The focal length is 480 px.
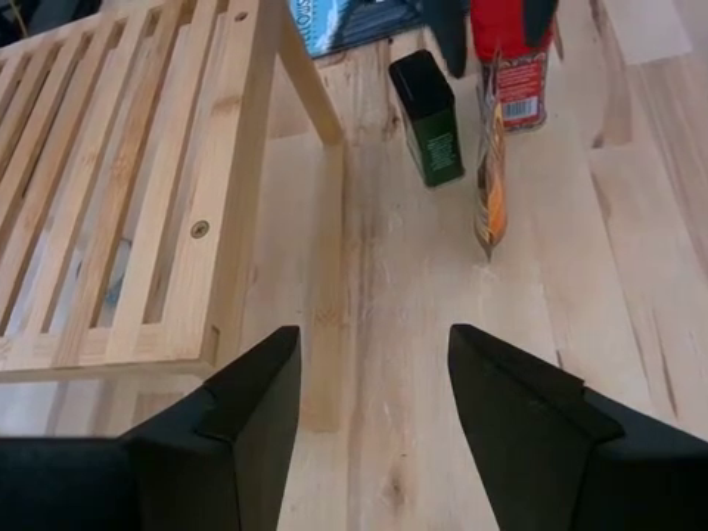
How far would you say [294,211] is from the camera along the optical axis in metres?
0.426

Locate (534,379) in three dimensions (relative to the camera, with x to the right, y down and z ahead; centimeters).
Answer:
(2.9, 1.8, 7.8)

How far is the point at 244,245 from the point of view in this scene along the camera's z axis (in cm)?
22.3

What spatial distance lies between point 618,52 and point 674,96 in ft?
0.211

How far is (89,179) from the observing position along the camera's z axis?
0.810 feet

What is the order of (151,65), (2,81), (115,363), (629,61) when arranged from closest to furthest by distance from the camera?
(115,363) → (151,65) → (2,81) → (629,61)

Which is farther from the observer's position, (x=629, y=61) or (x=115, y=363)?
(x=629, y=61)

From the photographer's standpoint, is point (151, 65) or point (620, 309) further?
point (620, 309)

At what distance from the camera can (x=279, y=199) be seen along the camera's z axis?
0.437 metres

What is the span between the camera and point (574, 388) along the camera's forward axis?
0.075m

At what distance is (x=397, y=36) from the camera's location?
0.499m

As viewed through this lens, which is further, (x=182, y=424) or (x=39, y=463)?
(x=182, y=424)

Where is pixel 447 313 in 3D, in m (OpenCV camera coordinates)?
(0.066, 0.034, 0.344)

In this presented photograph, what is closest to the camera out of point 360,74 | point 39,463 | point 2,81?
point 39,463

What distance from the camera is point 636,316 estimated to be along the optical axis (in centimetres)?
31.1

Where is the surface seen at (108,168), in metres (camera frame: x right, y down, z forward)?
(-0.136, -0.054, 0.255)

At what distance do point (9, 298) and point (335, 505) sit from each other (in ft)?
0.735

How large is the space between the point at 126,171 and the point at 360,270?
19.3 centimetres

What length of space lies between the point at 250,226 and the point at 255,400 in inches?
6.78

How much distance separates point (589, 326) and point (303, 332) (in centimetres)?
19.7

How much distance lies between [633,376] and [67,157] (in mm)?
359

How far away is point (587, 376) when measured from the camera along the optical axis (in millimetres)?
301

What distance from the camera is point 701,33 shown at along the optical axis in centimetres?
40.0
